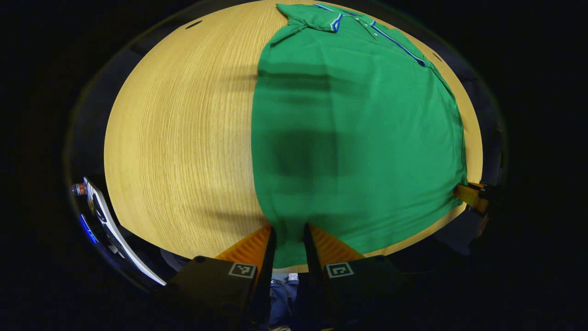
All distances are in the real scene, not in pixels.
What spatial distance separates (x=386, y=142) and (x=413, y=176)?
2.97 inches

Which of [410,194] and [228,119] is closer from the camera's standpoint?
[228,119]

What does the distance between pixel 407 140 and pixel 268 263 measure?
0.212m

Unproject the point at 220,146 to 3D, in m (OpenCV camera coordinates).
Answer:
(-0.072, -0.025, 0.132)

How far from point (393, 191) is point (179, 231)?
0.975 ft

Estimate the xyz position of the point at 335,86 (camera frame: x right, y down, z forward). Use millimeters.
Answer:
(44, -98, 128)

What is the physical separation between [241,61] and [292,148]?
0.137 m

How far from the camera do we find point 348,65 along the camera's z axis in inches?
4.87

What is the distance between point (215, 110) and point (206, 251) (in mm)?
210

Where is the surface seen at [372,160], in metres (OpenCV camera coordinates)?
(0.087, -0.010, 0.143)

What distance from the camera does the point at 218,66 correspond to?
12.0 cm

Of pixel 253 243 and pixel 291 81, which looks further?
pixel 291 81

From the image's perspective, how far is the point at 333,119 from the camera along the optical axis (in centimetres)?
13.3

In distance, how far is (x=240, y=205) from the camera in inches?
5.64

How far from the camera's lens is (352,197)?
148 mm

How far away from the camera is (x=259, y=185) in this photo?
0.463 ft

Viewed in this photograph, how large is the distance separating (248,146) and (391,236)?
0.239 metres

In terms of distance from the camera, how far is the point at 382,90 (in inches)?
5.15

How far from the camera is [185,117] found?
0.125 meters

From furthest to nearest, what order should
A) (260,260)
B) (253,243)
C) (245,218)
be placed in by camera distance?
(245,218) > (253,243) > (260,260)

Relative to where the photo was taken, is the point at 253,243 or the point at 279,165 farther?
the point at 279,165

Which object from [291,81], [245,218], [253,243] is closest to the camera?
[253,243]

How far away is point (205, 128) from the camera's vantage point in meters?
0.129
